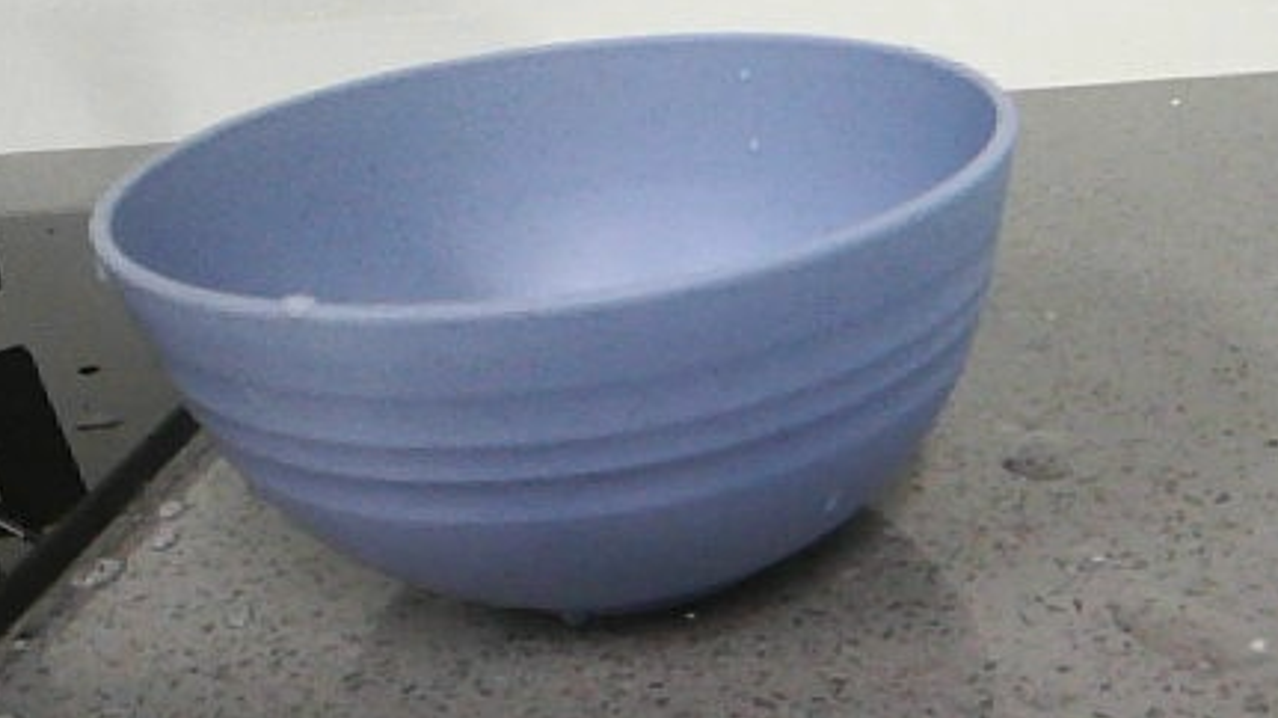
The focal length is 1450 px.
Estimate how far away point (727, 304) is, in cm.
18.9
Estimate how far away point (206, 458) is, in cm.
32.1
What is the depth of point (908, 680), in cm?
23.1
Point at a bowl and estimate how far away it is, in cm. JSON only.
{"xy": [564, 315], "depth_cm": 18.1}
